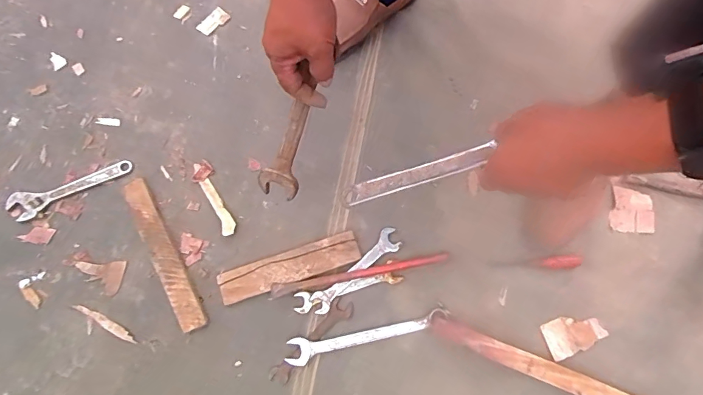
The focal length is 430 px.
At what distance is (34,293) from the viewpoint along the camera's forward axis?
649 millimetres

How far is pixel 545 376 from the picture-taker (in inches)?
24.74

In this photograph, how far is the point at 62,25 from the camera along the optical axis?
0.727 metres

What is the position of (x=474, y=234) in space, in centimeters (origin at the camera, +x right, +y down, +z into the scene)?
(20.0, 6.0, 70.6)

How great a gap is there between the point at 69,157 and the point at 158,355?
1.141ft

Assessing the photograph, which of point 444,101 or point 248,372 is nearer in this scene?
point 248,372

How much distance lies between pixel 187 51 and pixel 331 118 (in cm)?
27.9

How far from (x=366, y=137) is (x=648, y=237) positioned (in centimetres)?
48.6

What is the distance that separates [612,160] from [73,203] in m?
0.730

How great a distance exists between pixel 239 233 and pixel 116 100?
1.021ft

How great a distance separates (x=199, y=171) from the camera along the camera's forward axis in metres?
0.698

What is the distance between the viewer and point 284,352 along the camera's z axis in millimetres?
643

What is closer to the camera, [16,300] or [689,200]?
[16,300]

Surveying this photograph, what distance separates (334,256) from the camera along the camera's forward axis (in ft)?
2.195

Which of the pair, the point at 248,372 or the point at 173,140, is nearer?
the point at 248,372

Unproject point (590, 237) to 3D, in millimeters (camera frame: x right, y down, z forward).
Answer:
(389, 65, 705)

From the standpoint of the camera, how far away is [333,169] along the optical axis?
71.0 centimetres

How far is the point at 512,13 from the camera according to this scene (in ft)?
2.688

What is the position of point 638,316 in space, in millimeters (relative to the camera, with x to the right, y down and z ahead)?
(449, 186, 680)

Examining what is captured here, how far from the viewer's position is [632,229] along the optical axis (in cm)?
70.8

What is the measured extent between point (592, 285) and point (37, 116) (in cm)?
94.2
